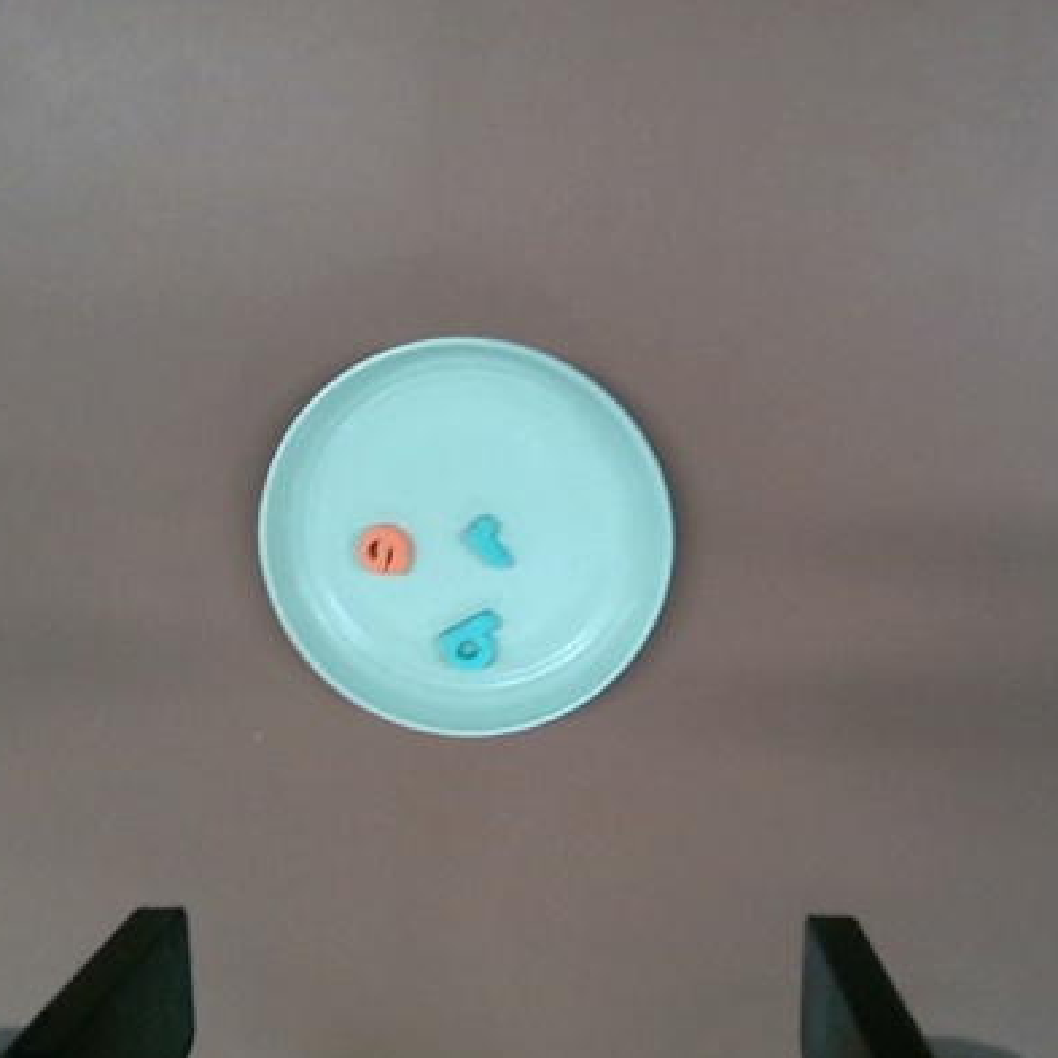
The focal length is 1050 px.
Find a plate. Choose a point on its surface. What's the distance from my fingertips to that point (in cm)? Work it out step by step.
Where the fingertips would meet: at (506, 938), depth ≈ 16.4 cm
Plate: at (469, 529), depth ≈ 51.6 cm
Ahead = object depth - fingertip depth = 51.6 - 16.4 = 35.2 cm
Right of the fingertips ≈ -4.1 cm
Down from the fingertips ≈ -7.5 cm
Distance = √(ahead² + right² + down²) = √(35.2² + (-4.1)² + (-7.5)²) = 36.2 cm
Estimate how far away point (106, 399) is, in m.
0.510
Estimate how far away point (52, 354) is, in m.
0.504
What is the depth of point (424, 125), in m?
0.473
